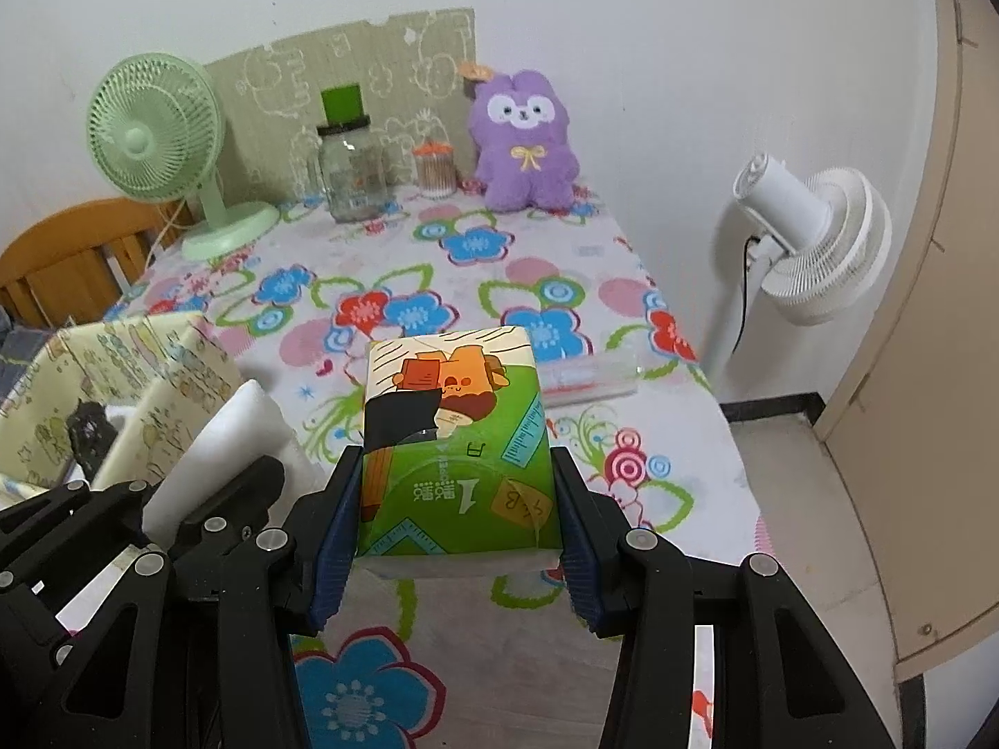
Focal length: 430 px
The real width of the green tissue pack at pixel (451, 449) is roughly 4.8 cm.
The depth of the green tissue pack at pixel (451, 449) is 10.6 cm.
